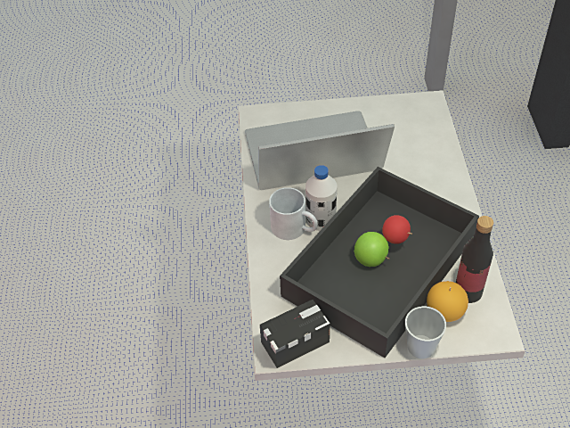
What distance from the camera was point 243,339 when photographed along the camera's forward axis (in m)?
2.539

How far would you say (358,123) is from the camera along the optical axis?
6.705 feet

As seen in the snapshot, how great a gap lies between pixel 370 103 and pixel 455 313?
701mm

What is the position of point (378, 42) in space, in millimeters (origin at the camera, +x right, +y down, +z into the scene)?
(404, -743, 3491)

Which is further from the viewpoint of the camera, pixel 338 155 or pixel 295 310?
pixel 338 155

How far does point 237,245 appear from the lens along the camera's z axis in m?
2.784

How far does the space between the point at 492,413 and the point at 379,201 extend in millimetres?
861

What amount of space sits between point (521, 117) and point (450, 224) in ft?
4.942

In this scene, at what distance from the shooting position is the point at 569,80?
2.786 m

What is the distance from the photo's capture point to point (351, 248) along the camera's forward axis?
1796mm

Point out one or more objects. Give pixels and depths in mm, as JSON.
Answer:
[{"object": "laptop", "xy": [318, 150], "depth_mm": 1801}]

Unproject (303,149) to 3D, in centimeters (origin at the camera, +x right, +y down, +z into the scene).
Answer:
(4.0, -14.3, 178.3)

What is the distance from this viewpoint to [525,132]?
3105mm

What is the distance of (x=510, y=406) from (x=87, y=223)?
1550mm

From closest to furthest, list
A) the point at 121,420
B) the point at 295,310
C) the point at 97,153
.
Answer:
the point at 295,310, the point at 121,420, the point at 97,153

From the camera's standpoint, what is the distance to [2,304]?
104.42 inches

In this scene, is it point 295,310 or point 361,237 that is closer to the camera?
point 295,310

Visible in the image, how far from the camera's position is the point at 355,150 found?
1837 mm
